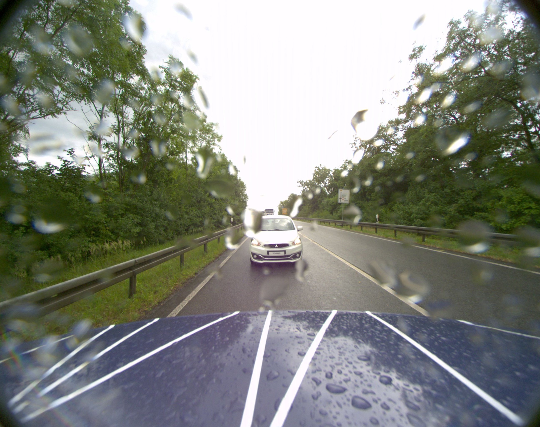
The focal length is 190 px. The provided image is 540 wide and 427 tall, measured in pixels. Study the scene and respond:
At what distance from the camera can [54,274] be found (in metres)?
4.97

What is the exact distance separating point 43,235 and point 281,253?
641 centimetres

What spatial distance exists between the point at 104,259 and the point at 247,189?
151 ft

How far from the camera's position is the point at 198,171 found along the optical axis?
21.2m

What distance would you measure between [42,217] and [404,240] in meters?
14.3

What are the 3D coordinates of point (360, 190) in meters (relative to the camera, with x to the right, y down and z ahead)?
(11.53, -3.26, 24.52)

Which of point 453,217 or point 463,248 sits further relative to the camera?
point 453,217

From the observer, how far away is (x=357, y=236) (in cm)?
1255

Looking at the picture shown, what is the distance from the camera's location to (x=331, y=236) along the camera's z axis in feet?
42.8

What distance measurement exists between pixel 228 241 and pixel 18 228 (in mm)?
7467

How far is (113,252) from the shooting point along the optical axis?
6448mm

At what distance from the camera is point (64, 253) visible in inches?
200

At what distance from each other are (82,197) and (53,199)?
3.98 ft

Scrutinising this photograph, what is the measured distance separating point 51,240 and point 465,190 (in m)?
17.6

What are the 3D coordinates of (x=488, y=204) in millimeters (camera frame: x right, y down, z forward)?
(9897, -495, 8617)

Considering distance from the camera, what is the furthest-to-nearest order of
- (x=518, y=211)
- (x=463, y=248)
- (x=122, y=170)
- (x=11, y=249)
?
(x=122, y=170), (x=463, y=248), (x=518, y=211), (x=11, y=249)

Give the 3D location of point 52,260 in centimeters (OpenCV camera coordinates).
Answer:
(-580, 118, 503)

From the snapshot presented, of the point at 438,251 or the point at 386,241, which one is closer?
the point at 438,251

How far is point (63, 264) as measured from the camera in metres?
5.16

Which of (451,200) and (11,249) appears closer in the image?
(11,249)

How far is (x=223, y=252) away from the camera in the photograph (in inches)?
314

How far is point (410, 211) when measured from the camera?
41.4 ft

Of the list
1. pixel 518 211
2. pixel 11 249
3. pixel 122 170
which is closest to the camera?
pixel 11 249
